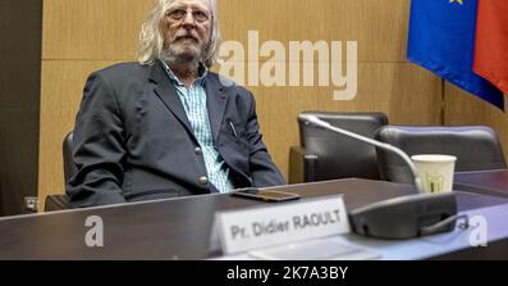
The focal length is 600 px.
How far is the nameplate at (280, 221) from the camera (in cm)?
95.6
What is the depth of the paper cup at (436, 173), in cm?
134.7
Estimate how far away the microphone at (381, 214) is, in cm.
102.2
